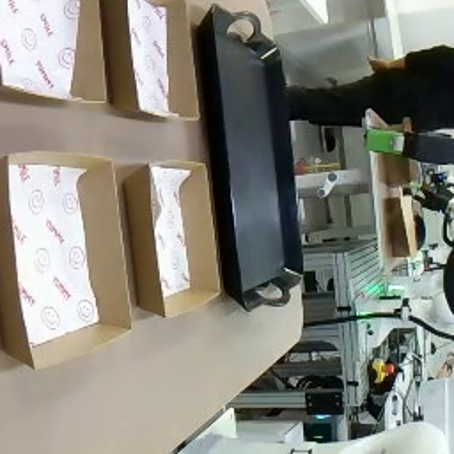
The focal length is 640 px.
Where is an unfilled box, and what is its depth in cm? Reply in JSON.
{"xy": [52, 213], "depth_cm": 47.6}
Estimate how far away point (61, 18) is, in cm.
48.0
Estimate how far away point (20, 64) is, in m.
0.441
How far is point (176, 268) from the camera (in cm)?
68.2
